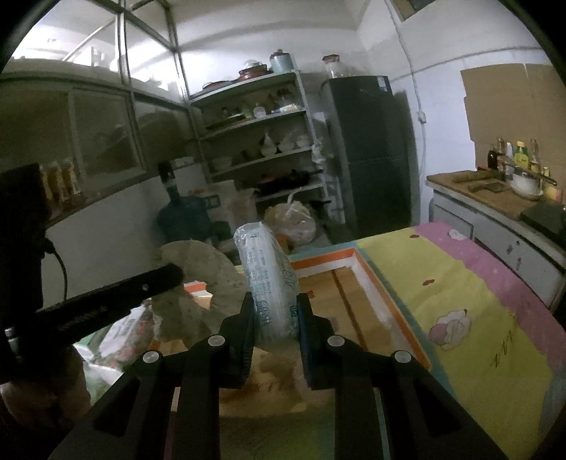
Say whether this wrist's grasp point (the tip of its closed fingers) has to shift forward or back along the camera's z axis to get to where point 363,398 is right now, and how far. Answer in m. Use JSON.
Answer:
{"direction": "back", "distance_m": 0.079}

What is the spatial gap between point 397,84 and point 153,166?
7.064 feet

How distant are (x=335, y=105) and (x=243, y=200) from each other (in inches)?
40.94

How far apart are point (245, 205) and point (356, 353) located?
138.9 centimetres

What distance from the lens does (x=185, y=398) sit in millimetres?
49

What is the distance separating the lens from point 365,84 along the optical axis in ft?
4.256

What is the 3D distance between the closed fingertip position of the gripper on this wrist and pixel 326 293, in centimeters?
17.9

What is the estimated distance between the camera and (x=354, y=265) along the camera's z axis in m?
0.318

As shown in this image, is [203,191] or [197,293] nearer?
[197,293]

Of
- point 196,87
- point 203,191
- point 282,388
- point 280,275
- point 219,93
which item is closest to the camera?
point 280,275

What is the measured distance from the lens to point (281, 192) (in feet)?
6.249

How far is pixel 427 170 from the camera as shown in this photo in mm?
1532

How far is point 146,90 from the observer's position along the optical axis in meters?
1.124

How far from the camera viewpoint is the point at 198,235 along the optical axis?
0.997 metres

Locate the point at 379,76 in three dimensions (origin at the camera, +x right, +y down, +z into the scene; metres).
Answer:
(0.813, -1.325, 1.237)

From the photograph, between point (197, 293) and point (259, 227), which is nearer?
point (259, 227)

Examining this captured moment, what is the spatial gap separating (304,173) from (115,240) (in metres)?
1.666

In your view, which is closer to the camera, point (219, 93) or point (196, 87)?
point (219, 93)

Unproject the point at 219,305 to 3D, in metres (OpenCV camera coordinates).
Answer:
(-0.051, 0.054, 0.175)

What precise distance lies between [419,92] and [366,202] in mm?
1126

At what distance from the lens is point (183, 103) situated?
164.7 centimetres

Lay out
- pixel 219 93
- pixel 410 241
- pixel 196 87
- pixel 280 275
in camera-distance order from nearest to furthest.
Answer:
pixel 280 275 < pixel 410 241 < pixel 219 93 < pixel 196 87

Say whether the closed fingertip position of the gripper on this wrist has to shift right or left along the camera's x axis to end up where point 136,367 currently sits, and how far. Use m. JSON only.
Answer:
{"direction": "left", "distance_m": 0.054}

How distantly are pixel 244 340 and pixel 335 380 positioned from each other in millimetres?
41

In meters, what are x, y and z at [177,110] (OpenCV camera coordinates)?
(-0.957, -1.238, 1.631)

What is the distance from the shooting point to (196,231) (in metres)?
0.990

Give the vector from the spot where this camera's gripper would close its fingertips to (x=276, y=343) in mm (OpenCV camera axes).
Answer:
(-2, 16, -25)
